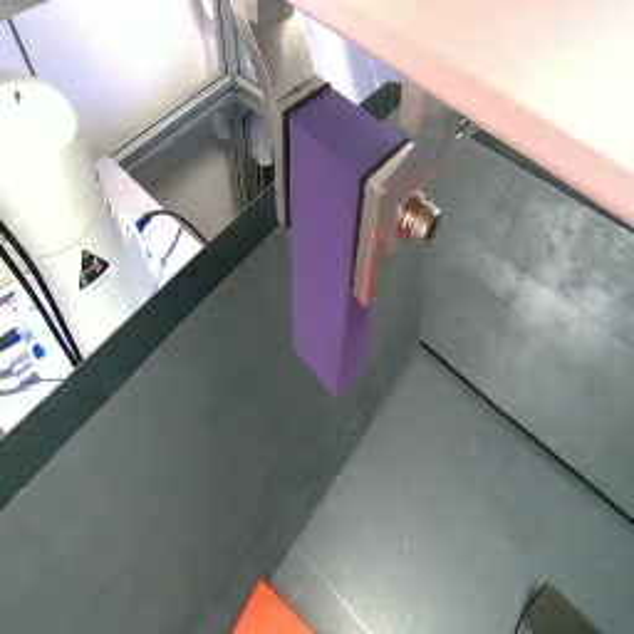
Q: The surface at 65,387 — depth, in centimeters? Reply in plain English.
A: Measured from the camera, the surface at 65,387 is 32.6 cm away.
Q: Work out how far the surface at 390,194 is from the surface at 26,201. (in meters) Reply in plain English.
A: Measured in 3D, the distance from the surface at 390,194 to the surface at 26,201 is 0.359 m.
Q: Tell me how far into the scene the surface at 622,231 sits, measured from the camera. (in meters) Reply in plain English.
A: Seen from the camera, the surface at 622,231 lies at a depth of 0.413 m.
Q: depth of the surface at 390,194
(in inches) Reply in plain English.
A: The camera sees the surface at 390,194 at a depth of 4.5 in.
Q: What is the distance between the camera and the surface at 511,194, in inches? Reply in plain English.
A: Seen from the camera, the surface at 511,194 lies at a depth of 18.3 in.
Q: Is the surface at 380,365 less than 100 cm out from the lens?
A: Yes
